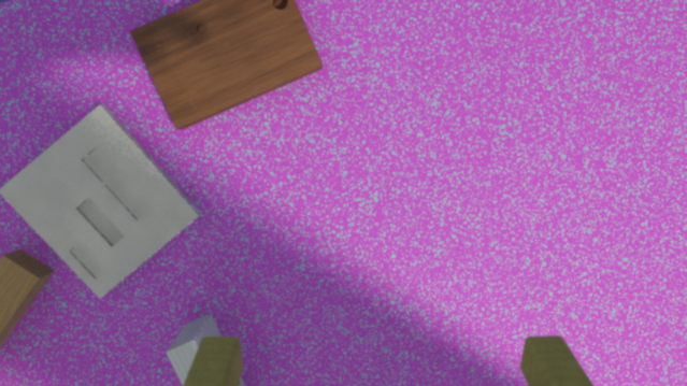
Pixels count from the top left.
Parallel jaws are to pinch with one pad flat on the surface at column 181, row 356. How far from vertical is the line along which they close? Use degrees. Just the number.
0

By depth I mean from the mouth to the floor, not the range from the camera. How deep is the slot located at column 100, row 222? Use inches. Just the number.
0.2

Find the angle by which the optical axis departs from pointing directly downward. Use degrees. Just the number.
7

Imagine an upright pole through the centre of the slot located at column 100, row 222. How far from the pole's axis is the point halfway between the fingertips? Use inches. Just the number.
7.6

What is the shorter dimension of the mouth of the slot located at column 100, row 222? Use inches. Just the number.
0.6

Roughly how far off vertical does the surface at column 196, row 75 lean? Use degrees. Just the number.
90

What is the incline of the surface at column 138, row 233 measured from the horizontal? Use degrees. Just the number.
0

